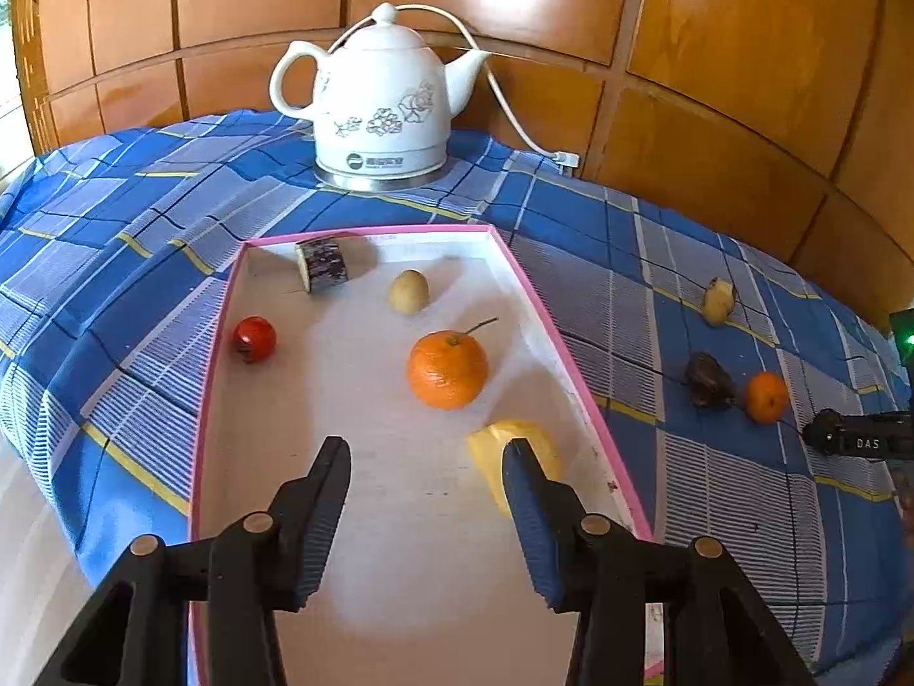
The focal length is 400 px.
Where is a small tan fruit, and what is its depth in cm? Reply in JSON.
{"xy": [409, 290], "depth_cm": 25.2}
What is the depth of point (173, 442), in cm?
18.1
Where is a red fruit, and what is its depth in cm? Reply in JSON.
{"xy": [254, 339], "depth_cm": 20.9}
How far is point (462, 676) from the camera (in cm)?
11.9
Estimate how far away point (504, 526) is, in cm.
16.9
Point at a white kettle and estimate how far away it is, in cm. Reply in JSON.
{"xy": [380, 99], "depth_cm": 32.1}
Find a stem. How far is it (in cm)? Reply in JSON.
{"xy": [480, 324], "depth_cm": 25.7}
